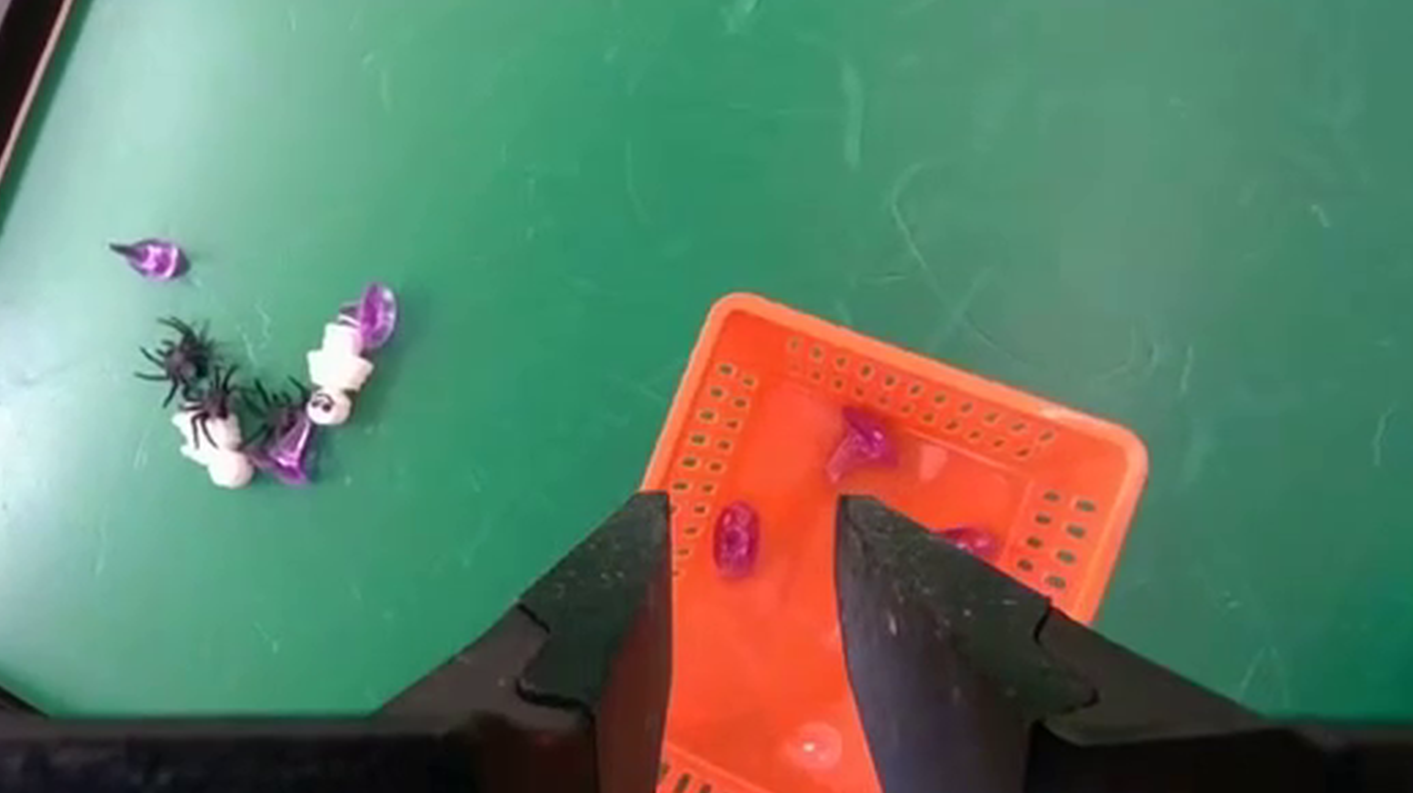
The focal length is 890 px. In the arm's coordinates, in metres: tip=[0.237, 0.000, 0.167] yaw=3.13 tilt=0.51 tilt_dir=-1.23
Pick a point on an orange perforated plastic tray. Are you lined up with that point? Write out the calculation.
Orange perforated plastic tray: pixel (1015, 466)
Going straight down, the gripper lands at: (813, 506)
Offset right in the image ≈ 0.060 m
Offset up in the image ≈ 0.012 m
Image right, in the arm's axes = (cos(yaw), sin(yaw)) = (cos(3.13), sin(3.13)) = (-1.000, 0.012)
Image up, in the arm's axes = (-sin(yaw), cos(yaw)) = (-0.012, -1.000)
Move = offset right × image right + offset up × image up = 0.060 × (-1.000, 0.012) + 0.012 × (-0.012, -1.000) = (-0.060, -0.011) m
Target = tip + move = (0.237, 0.000) + (-0.060, -0.011) = (0.177, -0.011) m
Length of the move = √((-0.060)² + (-0.011)²) = 0.061 m
Lined up (within 0.02 m)? 0.061 ≥ 0.02, so no
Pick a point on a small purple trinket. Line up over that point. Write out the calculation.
Small purple trinket: pixel (736, 542)
Going straight down, the gripper lands at: (813, 506)
Offset right in the image ≈ -0.024 m
Offset up in the image ≈ -0.011 m
Image right, in the arm's axes = (cos(yaw), sin(yaw)) = (cos(3.13), sin(3.13)) = (-1.000, 0.012)
Image up, in the arm's axes = (-sin(yaw), cos(yaw)) = (-0.012, -1.000)
Move = offset right × image right + offset up × image up = -0.024 × (-1.000, 0.012) + (-0.011) × (-0.012, -1.000) = (0.024, 0.011) m
Target = tip + move = (0.237, 0.000) + (0.024, 0.011) = (0.261, 0.011) m
Length of the move = √(0.024² + 0.011²) = 0.026 m
Lined up before the move (within 0.02 m)? 0.026 ≥ 0.02, so no
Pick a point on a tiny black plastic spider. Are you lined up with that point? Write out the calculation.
Tiny black plastic spider: pixel (184, 359)
Going straight down, the gripper lands at: (813, 506)
Offset right in the image ≈ -0.234 m
Offset up in the image ≈ 0.054 m
Image right, in the arm's axes = (cos(yaw), sin(yaw)) = (cos(3.13), sin(3.13)) = (-1.000, 0.012)
Image up, in the arm's axes = (-sin(yaw), cos(yaw)) = (-0.012, -1.000)
Move = offset right × image right + offset up × image up = -0.234 × (-1.000, 0.012) + 0.054 × (-0.012, -1.000) = (0.233, -0.057) m
Target = tip + move = (0.237, 0.000) + (0.233, -0.057) = (0.470, -0.057) m
Length of the move = √(0.233² + (-0.057)²) = 0.240 m
Lined up (within 0.02 m)? 0.240 ≥ 0.02, so no
